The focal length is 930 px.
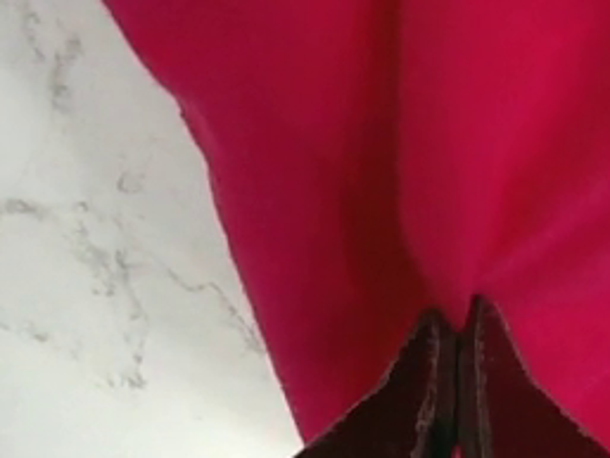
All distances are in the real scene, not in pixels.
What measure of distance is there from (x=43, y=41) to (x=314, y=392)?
0.094 meters

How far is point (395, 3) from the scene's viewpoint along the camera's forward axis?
14.0 cm

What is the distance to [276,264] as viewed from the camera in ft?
0.537

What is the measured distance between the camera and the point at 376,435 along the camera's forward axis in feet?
0.297

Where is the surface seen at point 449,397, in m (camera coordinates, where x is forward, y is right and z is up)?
(0.104, 0.016, -0.019)

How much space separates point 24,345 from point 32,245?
2.7 centimetres

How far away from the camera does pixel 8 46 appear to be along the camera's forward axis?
0.205 meters

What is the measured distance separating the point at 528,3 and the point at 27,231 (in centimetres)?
13.5

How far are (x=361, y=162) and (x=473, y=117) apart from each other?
2.4cm

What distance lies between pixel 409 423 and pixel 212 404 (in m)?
0.146

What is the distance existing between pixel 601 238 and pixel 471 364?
0.141 ft

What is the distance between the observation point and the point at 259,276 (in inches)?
6.57

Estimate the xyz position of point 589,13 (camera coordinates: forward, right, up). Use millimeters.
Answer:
(129, 41, 31)

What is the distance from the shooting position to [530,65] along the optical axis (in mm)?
131

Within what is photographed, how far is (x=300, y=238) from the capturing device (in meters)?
0.160

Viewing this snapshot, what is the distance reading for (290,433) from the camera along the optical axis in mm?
234

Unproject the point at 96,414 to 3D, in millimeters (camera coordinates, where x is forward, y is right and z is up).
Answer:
(239, -50, -45)

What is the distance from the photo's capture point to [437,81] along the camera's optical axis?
134mm
